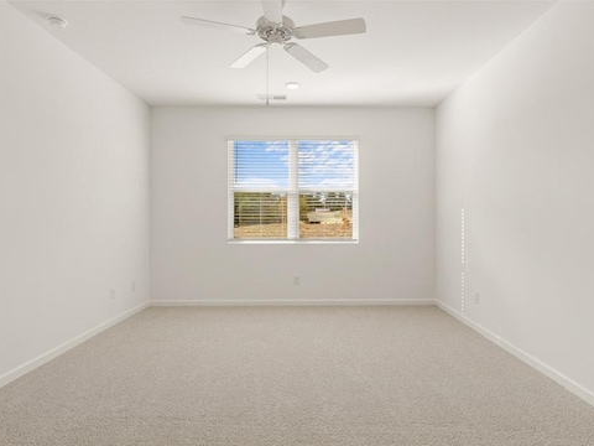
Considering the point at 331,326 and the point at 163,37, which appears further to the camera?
the point at 331,326

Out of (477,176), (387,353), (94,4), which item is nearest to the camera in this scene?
(94,4)

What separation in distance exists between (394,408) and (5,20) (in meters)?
3.57

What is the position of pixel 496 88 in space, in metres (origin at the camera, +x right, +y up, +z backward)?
(1.80, 1.21, -3.59)

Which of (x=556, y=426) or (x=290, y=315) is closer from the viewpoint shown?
(x=556, y=426)

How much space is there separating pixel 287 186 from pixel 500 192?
2.72m

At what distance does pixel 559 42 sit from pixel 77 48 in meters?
3.78

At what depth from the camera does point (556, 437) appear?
1995 millimetres

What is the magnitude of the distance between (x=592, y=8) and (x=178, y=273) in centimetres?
483

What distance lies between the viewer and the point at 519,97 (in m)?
3.21

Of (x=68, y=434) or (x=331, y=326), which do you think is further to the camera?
(x=331, y=326)

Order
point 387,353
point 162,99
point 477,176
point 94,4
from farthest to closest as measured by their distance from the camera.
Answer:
point 162,99, point 477,176, point 387,353, point 94,4

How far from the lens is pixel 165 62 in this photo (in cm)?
383

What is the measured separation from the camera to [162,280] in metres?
5.32

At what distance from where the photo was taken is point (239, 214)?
5442 millimetres

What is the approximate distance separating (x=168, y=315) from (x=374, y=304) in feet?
8.34

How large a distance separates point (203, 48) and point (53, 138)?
1436 mm

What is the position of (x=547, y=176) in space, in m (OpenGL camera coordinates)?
(1.81, 0.33, -2.86)

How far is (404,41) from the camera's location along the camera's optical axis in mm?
3311

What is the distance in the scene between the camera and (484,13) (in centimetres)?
284

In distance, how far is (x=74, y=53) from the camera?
11.9 ft

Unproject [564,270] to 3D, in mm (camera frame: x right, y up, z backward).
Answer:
(1799, -320, -2654)

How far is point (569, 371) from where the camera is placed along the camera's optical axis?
2.58m
